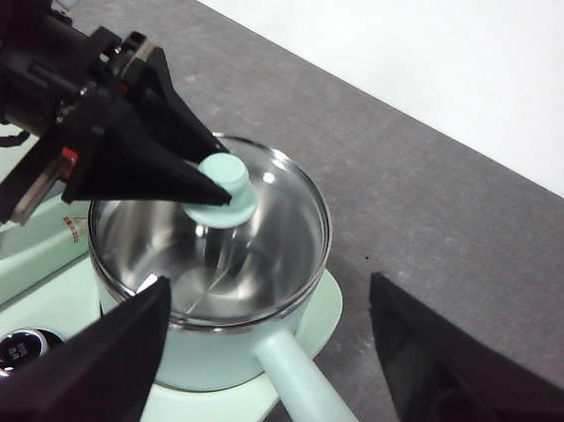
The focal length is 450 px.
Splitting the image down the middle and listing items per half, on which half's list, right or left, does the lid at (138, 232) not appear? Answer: right
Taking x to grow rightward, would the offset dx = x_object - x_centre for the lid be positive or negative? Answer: negative
